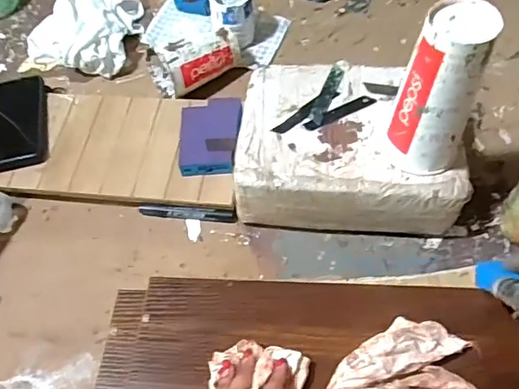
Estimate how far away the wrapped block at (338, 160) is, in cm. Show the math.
Edges: (233, 166), (468, 165)
Actual size ≈ 31.0 cm
Size in the image = sqrt((468 - 233)^2 + (166 - 165)^2) = 235 px
Focal length ≈ 510 px
Distance from the camera = focal length * actual size / size in the image = 510 * 31.0 / 235 = 67.3 cm
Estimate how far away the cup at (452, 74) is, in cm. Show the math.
Edges: (473, 0), (410, 173)
Actual size ≈ 19.3 cm
Size in the image = sqrt((473 - 410)^2 + (173 - 0)^2) = 184 px
Distance from the camera = focal length * actual size / size in the image = 510 * 19.3 / 184 = 53.5 cm
